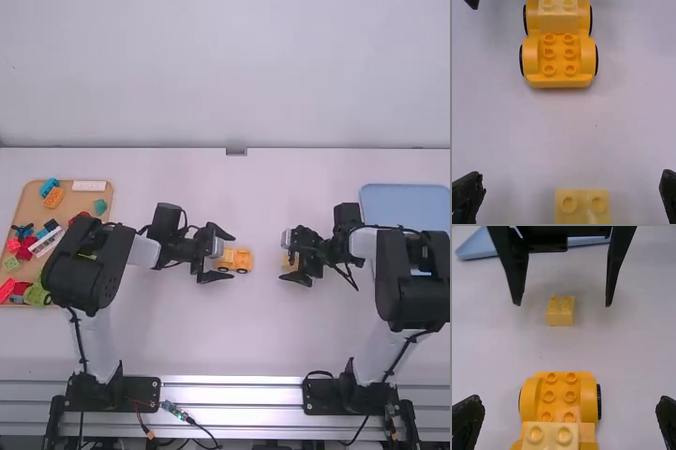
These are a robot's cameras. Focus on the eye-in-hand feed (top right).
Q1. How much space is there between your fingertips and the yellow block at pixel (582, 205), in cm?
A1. 2.0

